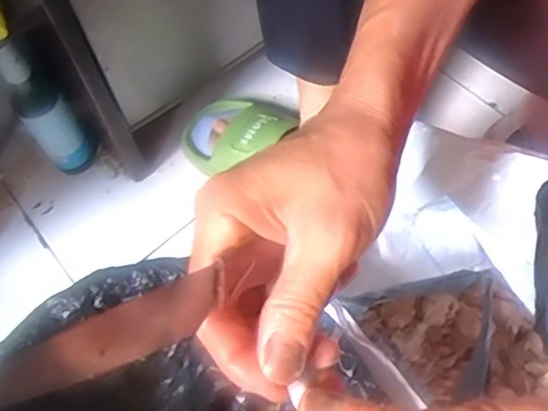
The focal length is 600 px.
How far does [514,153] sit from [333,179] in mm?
192

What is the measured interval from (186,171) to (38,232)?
180mm

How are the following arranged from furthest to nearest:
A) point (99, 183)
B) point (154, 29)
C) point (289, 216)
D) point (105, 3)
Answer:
1. point (99, 183)
2. point (154, 29)
3. point (105, 3)
4. point (289, 216)

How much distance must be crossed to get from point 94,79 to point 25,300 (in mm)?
264

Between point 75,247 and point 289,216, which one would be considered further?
point 75,247

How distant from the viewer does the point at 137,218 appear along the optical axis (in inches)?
26.72

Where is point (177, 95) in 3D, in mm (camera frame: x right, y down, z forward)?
(-117, -133, 710)

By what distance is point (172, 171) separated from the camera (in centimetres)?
70.1

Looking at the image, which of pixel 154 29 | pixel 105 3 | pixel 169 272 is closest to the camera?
pixel 169 272

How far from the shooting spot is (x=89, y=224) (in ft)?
2.23

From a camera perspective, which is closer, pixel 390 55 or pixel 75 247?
pixel 390 55

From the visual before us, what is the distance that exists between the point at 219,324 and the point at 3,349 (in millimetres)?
200

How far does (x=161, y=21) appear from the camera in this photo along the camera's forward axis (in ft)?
2.05

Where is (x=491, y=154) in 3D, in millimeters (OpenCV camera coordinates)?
(137, -33, 377)

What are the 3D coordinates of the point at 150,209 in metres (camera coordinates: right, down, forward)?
(-0.141, 0.004, 0.682)

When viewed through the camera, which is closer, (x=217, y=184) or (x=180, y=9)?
(x=217, y=184)

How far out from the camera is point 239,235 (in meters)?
0.24

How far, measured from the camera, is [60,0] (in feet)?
1.55

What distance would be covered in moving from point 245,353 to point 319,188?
0.229ft

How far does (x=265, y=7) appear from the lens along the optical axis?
50.1 cm

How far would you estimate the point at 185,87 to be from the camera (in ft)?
2.33

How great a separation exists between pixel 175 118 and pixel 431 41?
488mm

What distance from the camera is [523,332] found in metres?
0.57
